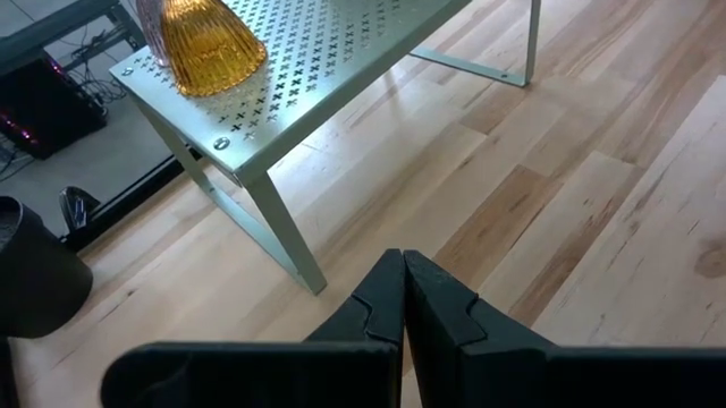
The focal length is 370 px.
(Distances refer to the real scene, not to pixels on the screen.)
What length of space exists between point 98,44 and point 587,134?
11.727 feet

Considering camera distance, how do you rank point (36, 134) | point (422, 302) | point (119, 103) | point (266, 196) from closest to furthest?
point (422, 302)
point (266, 196)
point (36, 134)
point (119, 103)

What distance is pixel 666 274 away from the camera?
0.255m

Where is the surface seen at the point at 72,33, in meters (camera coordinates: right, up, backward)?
(-2.201, 1.310, -2.727)

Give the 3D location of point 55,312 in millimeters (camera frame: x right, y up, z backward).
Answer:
(-297, -100, -348)

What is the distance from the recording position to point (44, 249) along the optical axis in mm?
339

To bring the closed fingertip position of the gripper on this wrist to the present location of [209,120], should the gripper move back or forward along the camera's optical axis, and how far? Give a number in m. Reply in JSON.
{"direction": "forward", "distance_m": 0.113}

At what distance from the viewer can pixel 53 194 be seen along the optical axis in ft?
7.354

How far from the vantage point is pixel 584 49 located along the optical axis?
0.419 metres

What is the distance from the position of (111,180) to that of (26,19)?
5.023 feet

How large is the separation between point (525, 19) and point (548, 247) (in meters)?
0.346

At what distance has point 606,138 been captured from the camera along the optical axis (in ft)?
1.104

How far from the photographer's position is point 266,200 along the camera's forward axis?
8.48 inches

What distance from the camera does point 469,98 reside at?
0.415 metres

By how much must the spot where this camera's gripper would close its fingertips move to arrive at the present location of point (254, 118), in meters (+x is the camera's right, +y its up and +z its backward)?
(-0.075, 0.071, -0.105)

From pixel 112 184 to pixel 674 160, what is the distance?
255.5cm

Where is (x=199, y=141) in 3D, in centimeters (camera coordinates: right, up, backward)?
(-9.6, 3.9, -21.2)

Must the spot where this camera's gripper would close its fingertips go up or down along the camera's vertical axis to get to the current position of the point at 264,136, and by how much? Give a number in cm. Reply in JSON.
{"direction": "up", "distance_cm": 5.8}

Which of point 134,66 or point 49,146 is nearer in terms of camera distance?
point 134,66

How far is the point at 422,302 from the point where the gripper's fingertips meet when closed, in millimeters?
34

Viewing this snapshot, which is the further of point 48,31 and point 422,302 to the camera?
point 48,31

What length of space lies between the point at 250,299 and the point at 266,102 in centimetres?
18.2

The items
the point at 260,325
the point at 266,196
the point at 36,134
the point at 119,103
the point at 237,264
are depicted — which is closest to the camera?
the point at 266,196

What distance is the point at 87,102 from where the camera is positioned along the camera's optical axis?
8.677ft

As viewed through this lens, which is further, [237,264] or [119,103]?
[119,103]

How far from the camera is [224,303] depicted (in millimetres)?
328

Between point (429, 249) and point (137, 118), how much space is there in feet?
9.472
